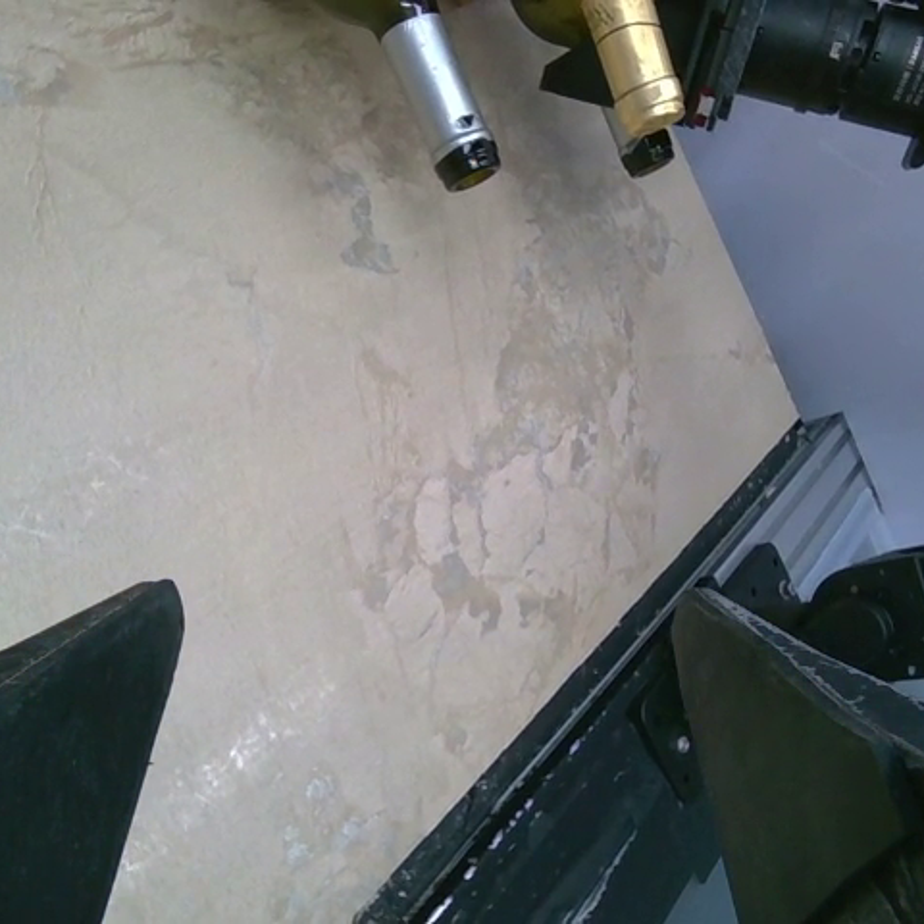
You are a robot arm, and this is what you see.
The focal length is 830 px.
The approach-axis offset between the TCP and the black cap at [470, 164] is 0.251m.
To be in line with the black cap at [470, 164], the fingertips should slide 0.009m to the right.
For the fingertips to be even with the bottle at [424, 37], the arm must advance 0.284m.
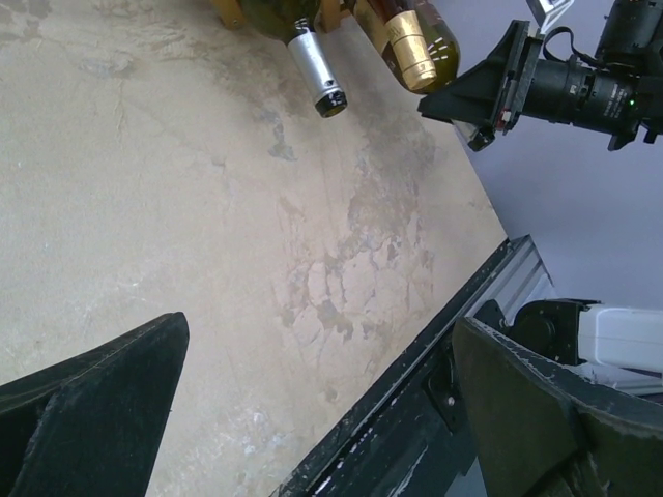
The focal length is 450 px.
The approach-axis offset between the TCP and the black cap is 0.273m.
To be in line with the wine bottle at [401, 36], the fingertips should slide 0.061m to the right.
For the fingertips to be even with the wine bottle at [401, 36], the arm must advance 0.328m.
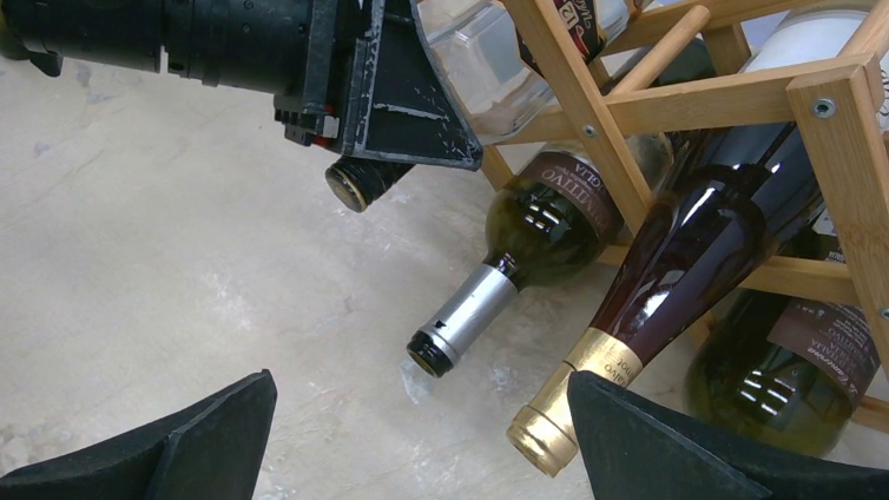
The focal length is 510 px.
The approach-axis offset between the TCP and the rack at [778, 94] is 0.094m.
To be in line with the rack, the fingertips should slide 0.134m to the right.
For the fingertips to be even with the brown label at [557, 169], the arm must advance 0.175m.
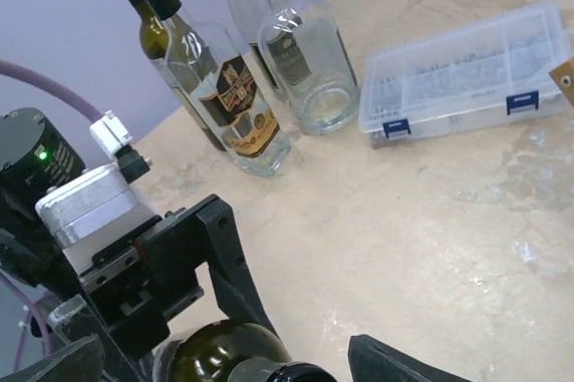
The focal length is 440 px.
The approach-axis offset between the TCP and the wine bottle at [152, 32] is 0.430m.
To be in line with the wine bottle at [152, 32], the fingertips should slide 0.082m to the left.
